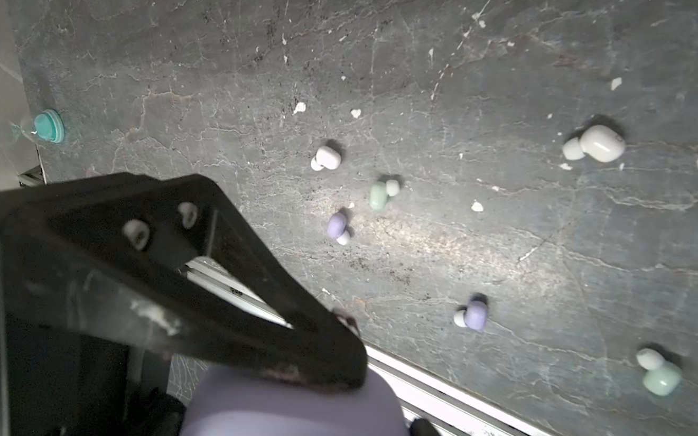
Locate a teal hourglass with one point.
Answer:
[13,133]

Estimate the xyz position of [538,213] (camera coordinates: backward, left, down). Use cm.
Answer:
(-26.2, -12.5, -0.2)

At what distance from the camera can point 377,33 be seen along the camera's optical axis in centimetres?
26.7

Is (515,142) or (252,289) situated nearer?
(252,289)

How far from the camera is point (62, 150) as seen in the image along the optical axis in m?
0.48

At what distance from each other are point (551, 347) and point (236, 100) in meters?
0.33

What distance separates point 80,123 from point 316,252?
38.0 centimetres

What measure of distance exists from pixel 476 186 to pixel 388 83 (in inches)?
3.75

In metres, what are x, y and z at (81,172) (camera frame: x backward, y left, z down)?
(-0.474, 0.395, -0.063)

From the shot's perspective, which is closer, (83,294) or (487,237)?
(83,294)

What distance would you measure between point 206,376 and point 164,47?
1.191 feet

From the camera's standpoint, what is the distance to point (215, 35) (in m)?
0.32

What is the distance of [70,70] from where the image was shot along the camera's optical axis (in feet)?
1.37

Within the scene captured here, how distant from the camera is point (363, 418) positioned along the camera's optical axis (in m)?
0.08

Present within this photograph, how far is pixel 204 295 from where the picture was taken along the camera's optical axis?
7.9 cm

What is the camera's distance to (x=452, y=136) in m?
0.27

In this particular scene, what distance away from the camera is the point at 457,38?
0.25 m

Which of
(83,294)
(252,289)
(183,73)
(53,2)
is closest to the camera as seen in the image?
(83,294)
